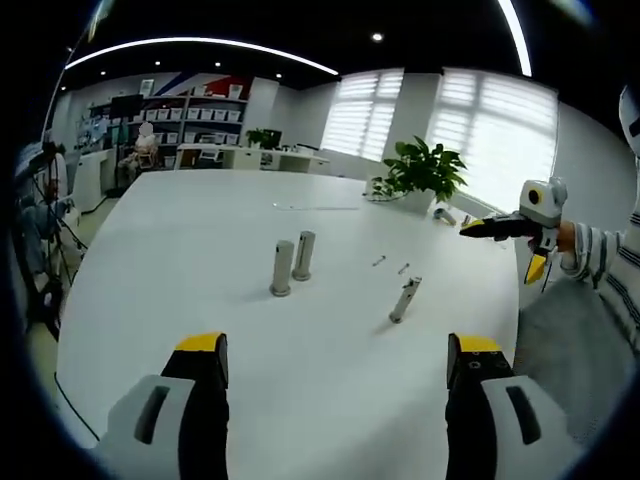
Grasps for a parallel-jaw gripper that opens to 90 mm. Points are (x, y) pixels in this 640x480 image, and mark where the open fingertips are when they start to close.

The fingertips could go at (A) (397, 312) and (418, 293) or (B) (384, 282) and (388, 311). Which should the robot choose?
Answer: A

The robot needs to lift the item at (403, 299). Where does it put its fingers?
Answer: [[402, 287], [409, 315]]

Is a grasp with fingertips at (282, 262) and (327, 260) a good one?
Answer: No

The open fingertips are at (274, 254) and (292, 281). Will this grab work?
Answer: Yes

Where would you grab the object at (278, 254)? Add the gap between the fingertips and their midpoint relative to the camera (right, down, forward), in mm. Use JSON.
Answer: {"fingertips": [[256, 270], [305, 264]], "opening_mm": 61, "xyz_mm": [-58, 26, 235]}

